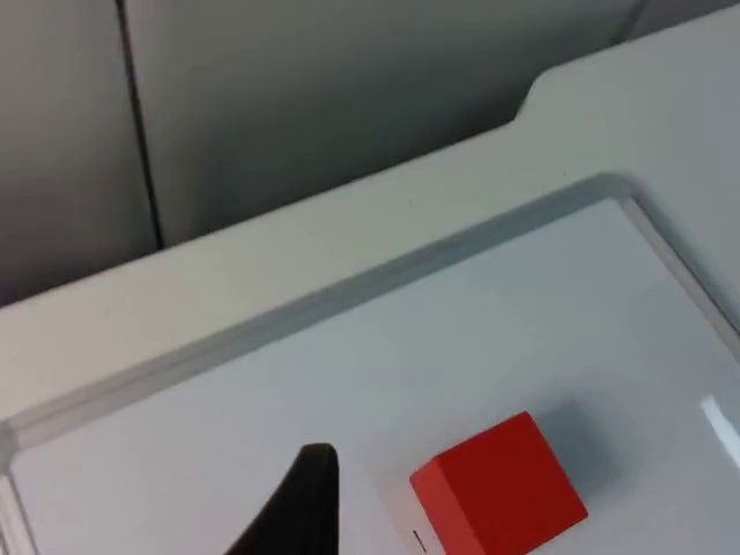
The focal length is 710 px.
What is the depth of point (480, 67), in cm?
49.4
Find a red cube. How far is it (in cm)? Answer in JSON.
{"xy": [501, 487], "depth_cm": 30.1}
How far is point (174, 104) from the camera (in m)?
0.371
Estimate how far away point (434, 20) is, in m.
0.420
